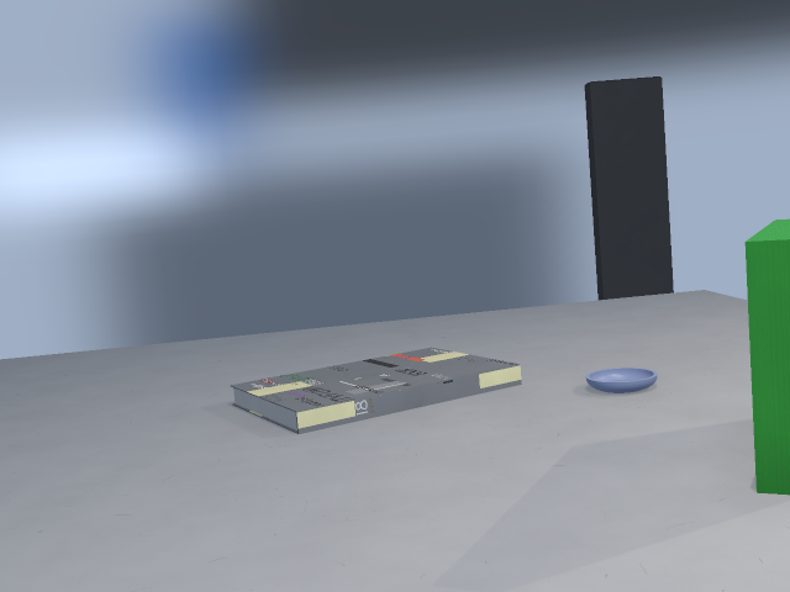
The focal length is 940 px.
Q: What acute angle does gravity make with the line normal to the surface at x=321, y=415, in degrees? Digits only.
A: 89
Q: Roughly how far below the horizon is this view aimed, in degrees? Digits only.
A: 6
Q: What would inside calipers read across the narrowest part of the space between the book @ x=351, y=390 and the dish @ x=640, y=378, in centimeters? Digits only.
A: 5.5
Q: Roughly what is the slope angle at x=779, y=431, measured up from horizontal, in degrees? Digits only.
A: 90
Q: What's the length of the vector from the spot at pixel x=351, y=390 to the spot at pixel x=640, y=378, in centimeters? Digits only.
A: 21.6
